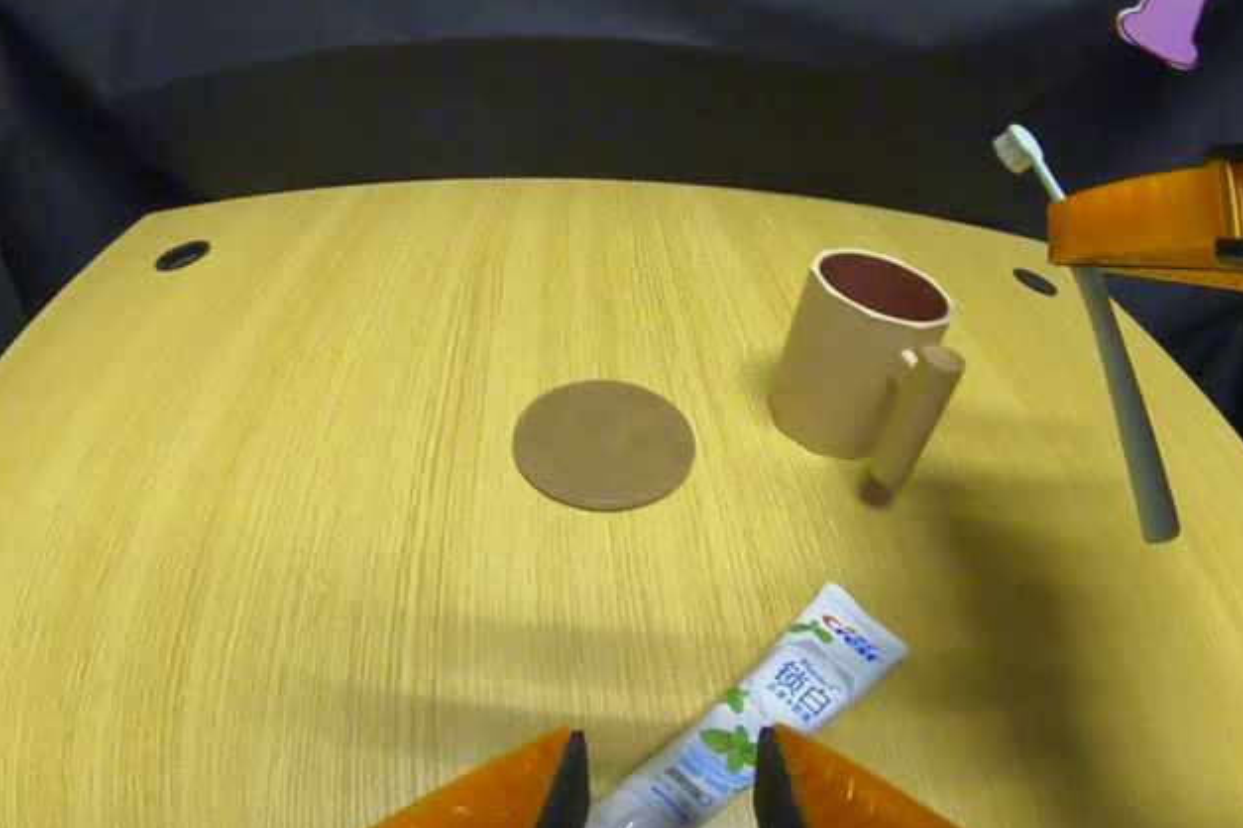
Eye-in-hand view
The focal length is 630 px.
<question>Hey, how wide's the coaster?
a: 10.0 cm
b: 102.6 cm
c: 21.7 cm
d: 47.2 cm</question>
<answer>a</answer>
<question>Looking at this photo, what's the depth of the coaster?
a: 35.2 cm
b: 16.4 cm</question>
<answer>a</answer>
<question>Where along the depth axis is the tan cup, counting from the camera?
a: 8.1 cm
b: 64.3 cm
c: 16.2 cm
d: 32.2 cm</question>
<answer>d</answer>
